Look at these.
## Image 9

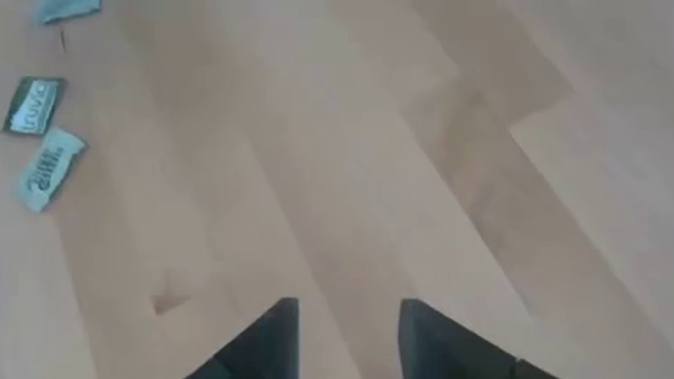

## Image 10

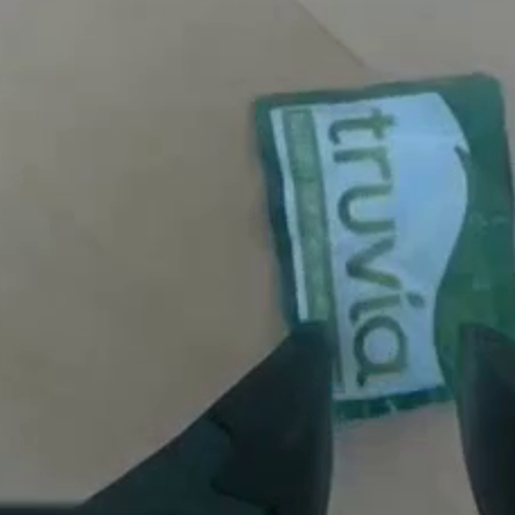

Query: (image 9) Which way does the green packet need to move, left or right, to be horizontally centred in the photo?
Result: right
